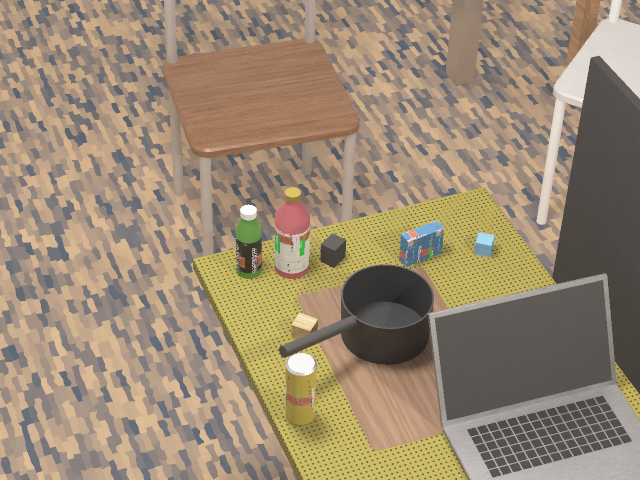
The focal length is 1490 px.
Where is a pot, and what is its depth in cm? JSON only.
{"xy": [380, 308], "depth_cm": 281.3}
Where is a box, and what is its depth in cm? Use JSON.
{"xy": [421, 243], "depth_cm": 288.7}
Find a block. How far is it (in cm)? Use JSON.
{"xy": [303, 326], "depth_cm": 273.3}
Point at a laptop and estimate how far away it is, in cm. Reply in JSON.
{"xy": [535, 386], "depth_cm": 262.2}
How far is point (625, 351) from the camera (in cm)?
314.7
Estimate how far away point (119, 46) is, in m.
4.805
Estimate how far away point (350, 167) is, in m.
3.850
